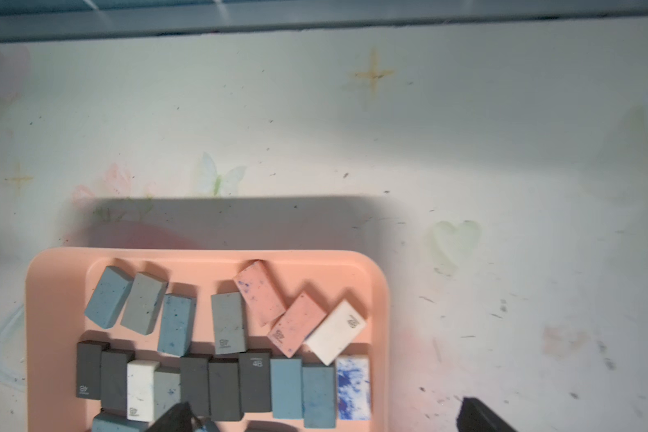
The object referred to as the blue-stained white eraser at 352,366 is roughly 1.8 inches long.
Side to side, the width of the blue-stained white eraser at 352,366 is about 1.0 inches.
